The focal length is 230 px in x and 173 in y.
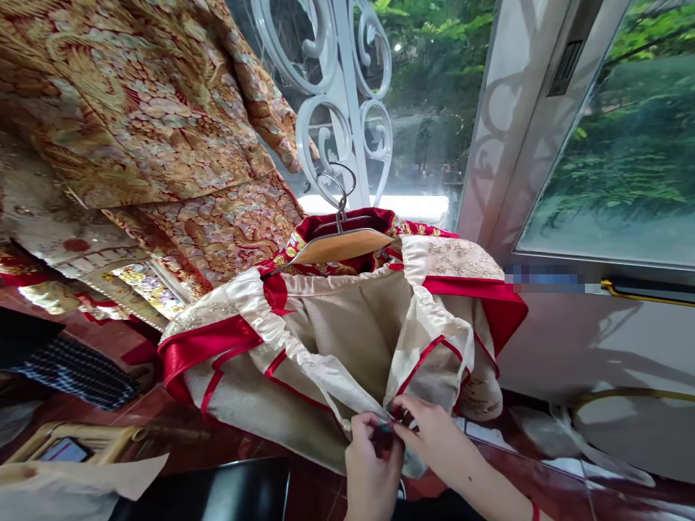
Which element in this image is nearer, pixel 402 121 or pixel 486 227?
pixel 402 121

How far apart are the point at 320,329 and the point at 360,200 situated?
26.1 centimetres

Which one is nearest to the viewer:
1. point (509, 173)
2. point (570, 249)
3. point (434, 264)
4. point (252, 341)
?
point (252, 341)

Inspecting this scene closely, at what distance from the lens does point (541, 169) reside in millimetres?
434

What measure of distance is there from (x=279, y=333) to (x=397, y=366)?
190 mm

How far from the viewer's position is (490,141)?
1.419 feet

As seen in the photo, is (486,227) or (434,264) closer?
(434,264)

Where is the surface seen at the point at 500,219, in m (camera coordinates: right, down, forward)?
(0.373, -0.133, 0.541)

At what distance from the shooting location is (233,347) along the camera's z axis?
25.4 cm

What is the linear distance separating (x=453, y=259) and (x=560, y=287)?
514mm

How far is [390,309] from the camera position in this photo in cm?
40.4

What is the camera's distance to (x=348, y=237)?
267 millimetres

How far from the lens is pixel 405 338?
0.318m

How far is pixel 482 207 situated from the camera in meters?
0.540

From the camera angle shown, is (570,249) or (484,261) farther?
(570,249)

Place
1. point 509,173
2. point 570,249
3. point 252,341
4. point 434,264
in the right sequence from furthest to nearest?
point 570,249, point 509,173, point 434,264, point 252,341

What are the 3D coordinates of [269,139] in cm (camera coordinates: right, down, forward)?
(-17.3, -36.2, 52.7)

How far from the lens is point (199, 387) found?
26.9 cm

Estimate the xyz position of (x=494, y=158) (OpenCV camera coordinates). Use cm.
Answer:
(30.1, -27.6, 45.2)

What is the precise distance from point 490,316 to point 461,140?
1.553 feet

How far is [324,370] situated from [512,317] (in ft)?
1.081

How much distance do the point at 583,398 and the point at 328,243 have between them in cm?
135.6

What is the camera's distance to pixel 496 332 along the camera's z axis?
18.10 inches
